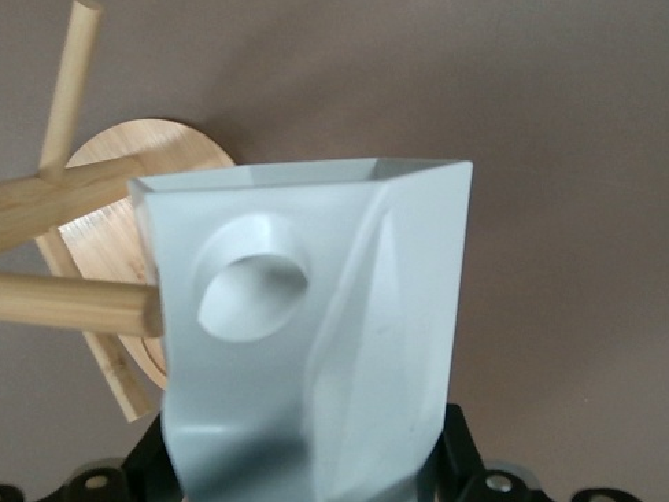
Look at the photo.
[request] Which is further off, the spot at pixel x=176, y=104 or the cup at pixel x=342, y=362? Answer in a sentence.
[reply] The more distant is the spot at pixel x=176, y=104.
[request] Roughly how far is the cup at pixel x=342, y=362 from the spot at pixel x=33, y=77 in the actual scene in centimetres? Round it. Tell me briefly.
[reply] About 34 cm, straight-line.
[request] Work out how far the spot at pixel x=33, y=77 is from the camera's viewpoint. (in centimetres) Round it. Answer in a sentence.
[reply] It's 35 cm away.
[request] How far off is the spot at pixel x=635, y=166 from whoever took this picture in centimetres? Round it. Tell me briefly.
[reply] Depth: 39 cm.
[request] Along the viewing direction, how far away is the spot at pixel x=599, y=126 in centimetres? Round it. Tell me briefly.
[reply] Depth: 38 cm.
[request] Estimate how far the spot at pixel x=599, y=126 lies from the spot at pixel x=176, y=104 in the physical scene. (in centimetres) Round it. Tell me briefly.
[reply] 30 cm or so.
